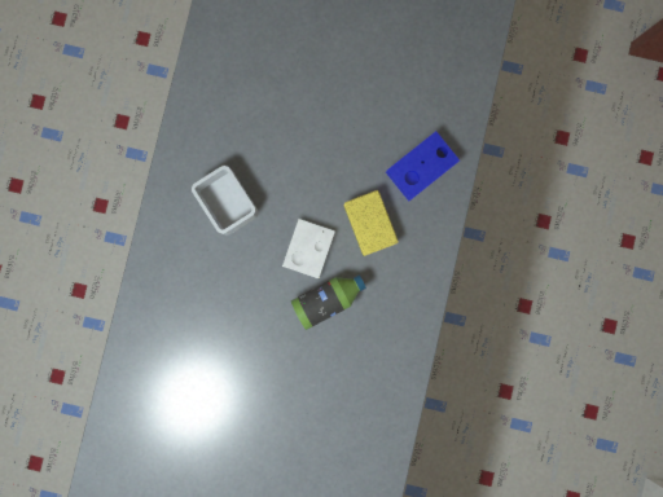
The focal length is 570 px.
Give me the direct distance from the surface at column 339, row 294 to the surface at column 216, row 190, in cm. 32.0cm.
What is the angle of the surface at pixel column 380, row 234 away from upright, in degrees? 90°.
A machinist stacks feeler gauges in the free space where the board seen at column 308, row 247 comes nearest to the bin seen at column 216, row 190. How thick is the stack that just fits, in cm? 8.0cm.
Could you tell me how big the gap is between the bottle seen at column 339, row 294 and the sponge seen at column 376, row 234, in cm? 3.8cm.
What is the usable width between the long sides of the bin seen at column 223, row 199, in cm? 7.1cm.
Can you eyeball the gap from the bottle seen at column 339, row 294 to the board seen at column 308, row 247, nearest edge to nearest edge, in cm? 1.5cm.
